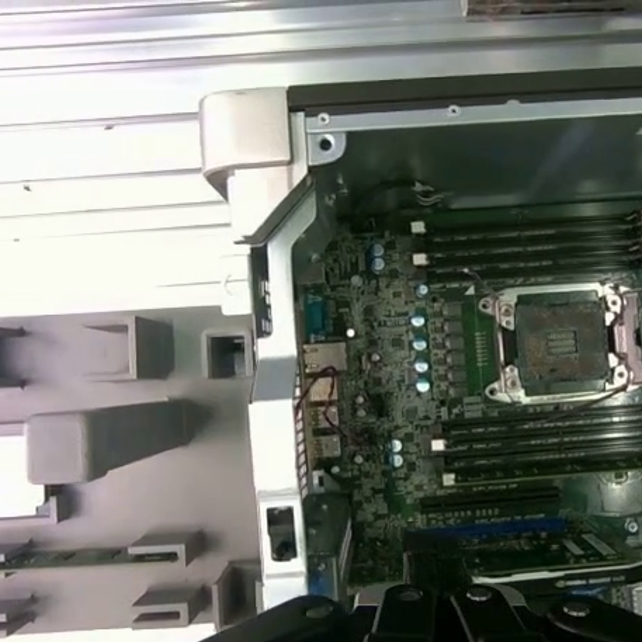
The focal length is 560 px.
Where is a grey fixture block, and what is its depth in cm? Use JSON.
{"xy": [75, 448], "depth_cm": 22.7}
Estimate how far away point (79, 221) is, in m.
0.378
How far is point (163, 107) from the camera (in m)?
0.382
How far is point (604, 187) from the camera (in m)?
0.343
